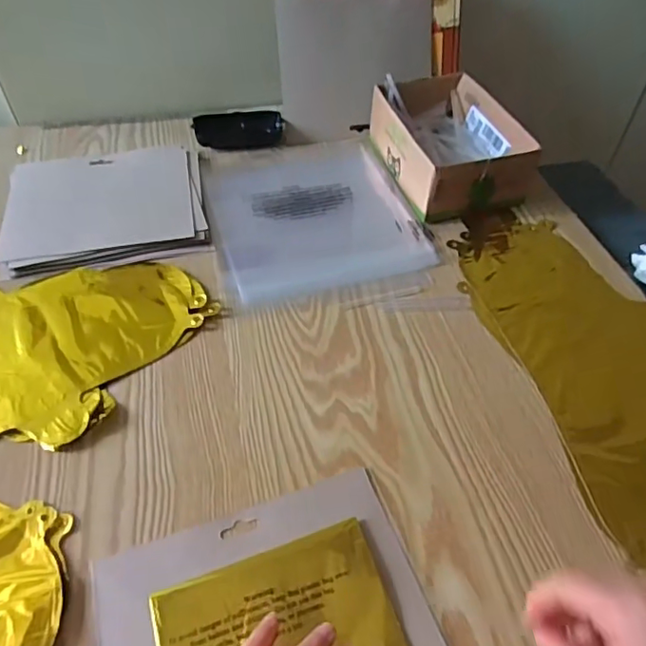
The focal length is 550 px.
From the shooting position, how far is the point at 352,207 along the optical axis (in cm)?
61.8

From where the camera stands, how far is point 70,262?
56.7 cm

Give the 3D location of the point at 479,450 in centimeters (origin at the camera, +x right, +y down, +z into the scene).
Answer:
(12.0, 9.8, 42.3)

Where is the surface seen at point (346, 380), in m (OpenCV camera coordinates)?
(0.020, 0.048, 0.463)

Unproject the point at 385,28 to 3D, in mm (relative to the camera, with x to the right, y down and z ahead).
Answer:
(79, -372, 695)

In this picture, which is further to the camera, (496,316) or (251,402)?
(496,316)

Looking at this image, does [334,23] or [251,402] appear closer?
[251,402]

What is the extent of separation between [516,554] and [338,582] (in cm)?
12.2

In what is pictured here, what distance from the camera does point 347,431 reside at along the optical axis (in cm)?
43.0

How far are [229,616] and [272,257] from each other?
13.19 inches

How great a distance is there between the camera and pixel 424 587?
0.356 meters

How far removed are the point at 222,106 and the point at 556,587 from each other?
2.383 feet

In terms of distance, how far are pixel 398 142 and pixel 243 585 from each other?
47.8cm

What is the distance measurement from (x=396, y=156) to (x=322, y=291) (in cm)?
21.4

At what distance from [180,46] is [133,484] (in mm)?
607

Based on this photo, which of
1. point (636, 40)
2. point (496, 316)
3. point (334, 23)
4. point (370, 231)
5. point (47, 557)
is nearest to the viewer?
point (47, 557)

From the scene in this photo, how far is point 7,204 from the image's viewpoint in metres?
0.595

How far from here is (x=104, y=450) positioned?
41.8 cm

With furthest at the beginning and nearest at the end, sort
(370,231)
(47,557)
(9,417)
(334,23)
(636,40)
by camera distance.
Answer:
(636,40) > (334,23) > (370,231) > (9,417) > (47,557)

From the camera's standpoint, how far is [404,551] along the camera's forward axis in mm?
369

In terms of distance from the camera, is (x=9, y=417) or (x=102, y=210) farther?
(x=102, y=210)

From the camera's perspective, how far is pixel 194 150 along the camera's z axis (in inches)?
26.83

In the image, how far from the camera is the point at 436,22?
70.0cm
